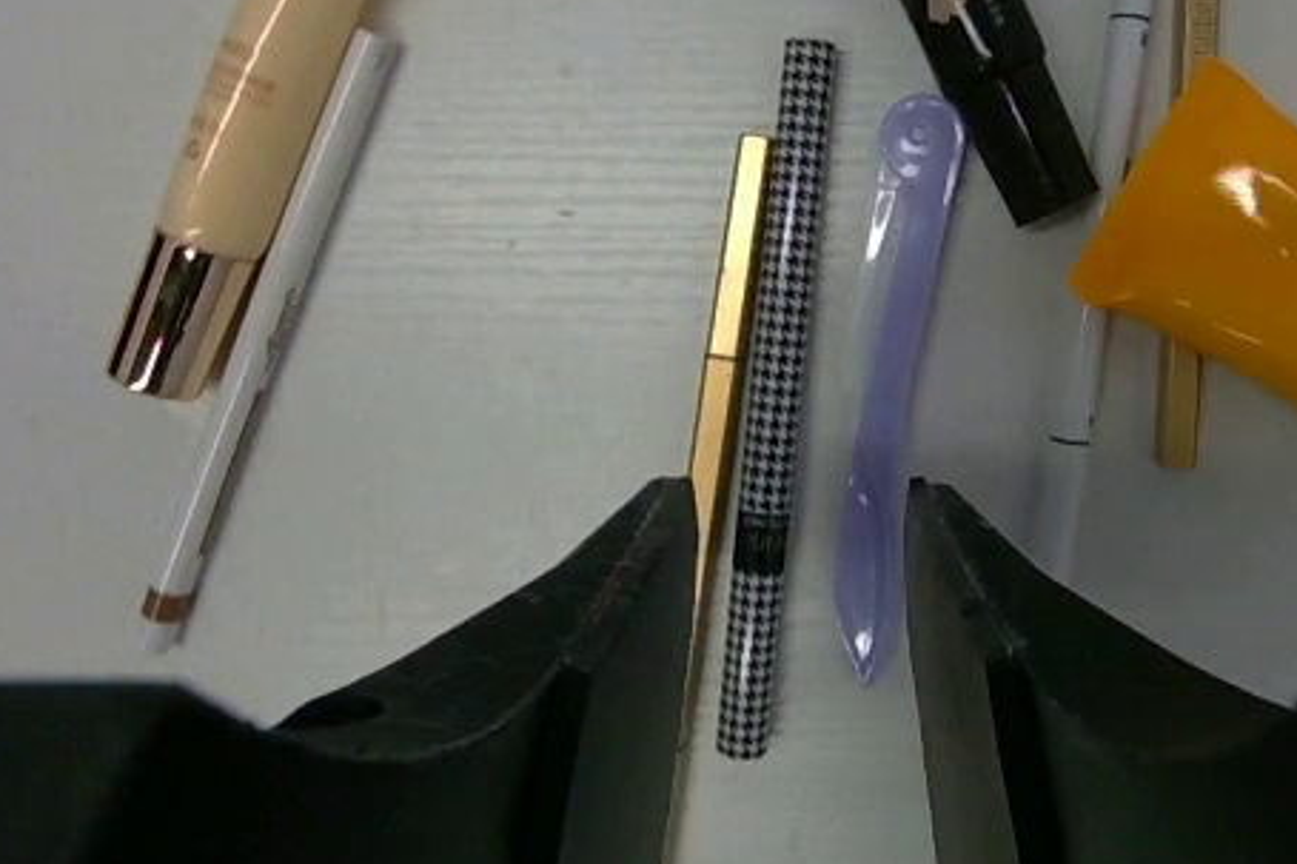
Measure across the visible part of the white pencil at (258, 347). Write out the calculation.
Physical size ≈ 12.5 cm
Endpoints: (148, 646), (375, 34)
Size in pixels = sqrt((375 - 148)^2 + (646 - 34)^2) = 653 px
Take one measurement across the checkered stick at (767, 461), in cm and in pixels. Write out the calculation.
Physical size ≈ 12.9 cm
Endpoints: (738, 758), (810, 40)
Size in pixels = sqrt((810 - 738)^2 + (758 - 40)^2) = 722 px
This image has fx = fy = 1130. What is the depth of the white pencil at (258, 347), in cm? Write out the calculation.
Distance = focal length * physical size / size in pixels = 1130 * 12.5 / 653 = 21.6 cm
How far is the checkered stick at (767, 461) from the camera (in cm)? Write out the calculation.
Distance = focal length * physical size / size in pixels = 1130 * 12.9 / 722 = 20.2 cm
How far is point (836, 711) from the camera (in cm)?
20.6
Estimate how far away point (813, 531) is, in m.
0.204
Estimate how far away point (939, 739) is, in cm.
11.9
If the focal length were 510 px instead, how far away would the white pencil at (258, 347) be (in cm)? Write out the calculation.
Distance = focal length * physical size / size in pixels = 510 * 12.5 / 653 = 9.8 cm
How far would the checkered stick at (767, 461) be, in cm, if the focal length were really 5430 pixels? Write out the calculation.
Distance = focal length * physical size / size in pixels = 5430 * 12.9 / 722 = 97.0 cm
